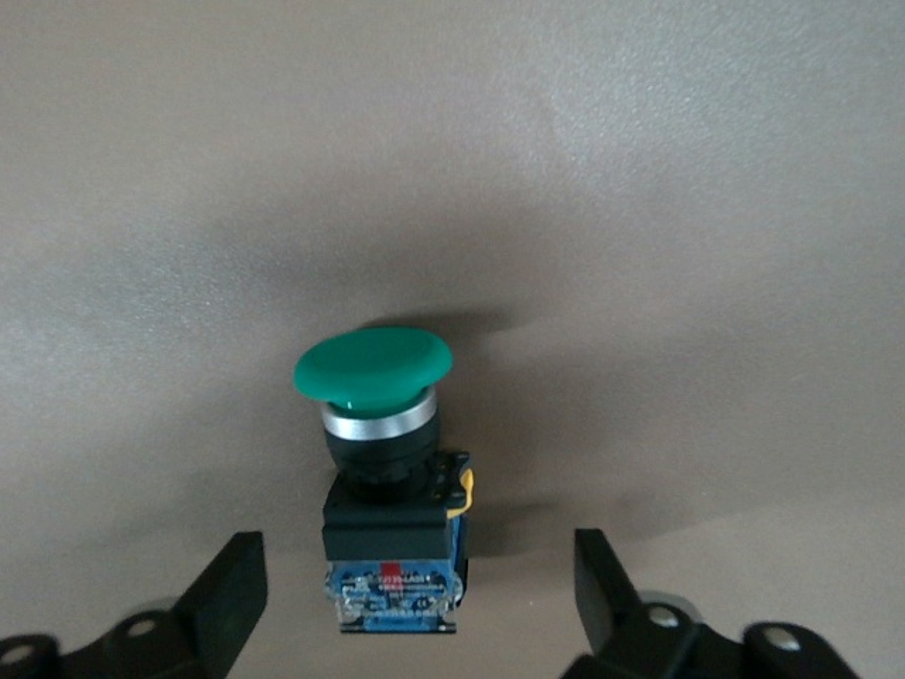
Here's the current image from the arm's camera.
- To get my fingers lined up with the green cap, which way and how far do I move sideways (m)? Just the number. Count right as positive.
= -0.010
